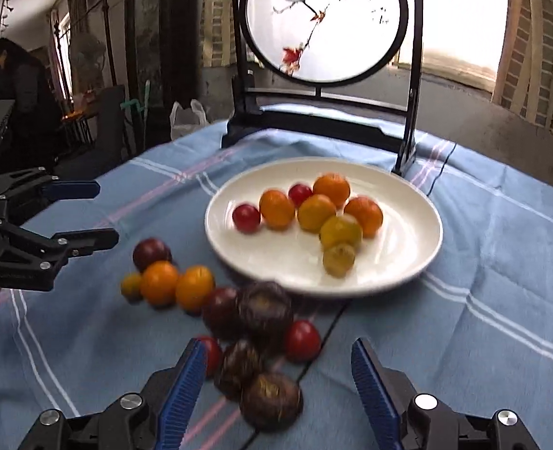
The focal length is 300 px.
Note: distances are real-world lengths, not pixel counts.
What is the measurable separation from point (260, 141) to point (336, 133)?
0.508ft

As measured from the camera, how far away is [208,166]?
494mm

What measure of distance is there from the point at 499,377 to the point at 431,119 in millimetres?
1050

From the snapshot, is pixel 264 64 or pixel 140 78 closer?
pixel 264 64

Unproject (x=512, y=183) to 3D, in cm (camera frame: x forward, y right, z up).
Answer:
(44.6, 46.1, 10.3)

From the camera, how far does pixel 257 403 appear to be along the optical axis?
155mm

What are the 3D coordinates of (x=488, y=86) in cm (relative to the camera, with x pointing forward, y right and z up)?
(76.5, 73.0, 52.4)

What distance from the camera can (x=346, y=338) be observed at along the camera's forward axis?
0.682 ft

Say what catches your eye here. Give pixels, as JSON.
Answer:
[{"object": "white plate", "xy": [423, 249]}, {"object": "black stand", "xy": [324, 13]}]

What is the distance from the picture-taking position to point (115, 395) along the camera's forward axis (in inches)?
6.78

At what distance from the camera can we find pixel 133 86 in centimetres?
168.0

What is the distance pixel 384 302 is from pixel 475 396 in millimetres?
114

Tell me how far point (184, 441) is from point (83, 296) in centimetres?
19.3

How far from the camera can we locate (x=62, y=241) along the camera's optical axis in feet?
0.55

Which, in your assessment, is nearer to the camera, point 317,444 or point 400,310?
point 317,444

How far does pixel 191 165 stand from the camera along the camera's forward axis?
503 mm

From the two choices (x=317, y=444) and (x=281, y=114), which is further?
(x=281, y=114)

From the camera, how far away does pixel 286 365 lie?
19.9cm
